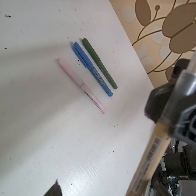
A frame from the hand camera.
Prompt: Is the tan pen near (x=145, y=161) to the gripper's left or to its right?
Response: right

